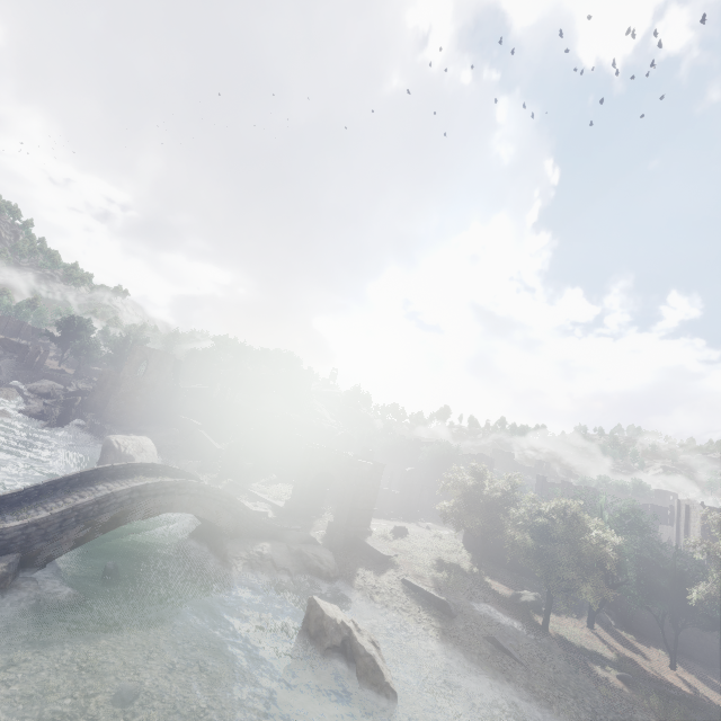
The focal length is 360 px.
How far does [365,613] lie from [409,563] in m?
7.28

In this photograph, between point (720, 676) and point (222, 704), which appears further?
point (720, 676)

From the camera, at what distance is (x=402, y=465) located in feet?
234

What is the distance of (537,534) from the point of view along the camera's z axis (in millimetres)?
24766

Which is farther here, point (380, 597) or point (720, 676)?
point (720, 676)

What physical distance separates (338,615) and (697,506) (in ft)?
144

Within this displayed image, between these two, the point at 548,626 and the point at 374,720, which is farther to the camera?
the point at 548,626

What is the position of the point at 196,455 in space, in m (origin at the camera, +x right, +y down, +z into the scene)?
(-19.69, 11.44, 43.31)

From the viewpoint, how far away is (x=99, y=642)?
1315 cm

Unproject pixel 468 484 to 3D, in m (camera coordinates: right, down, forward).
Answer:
(9.27, 10.73, 31.08)

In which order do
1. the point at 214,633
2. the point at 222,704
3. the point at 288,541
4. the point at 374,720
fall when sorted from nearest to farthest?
the point at 222,704
the point at 374,720
the point at 214,633
the point at 288,541

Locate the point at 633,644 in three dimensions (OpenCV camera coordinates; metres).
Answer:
(19.77, 20.59, 26.09)

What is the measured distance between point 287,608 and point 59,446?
34.3 m

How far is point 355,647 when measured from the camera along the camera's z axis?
14992 mm

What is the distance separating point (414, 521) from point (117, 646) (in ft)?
127

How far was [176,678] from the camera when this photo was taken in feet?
42.0

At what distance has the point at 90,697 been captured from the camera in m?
11.0

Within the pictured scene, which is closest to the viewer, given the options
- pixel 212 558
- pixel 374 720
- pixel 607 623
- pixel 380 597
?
pixel 374 720

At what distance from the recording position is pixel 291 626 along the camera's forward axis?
17594 mm

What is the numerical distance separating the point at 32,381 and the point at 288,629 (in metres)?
70.3

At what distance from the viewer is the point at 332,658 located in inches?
599

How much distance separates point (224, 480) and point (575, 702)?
32052mm

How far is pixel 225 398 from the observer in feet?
216
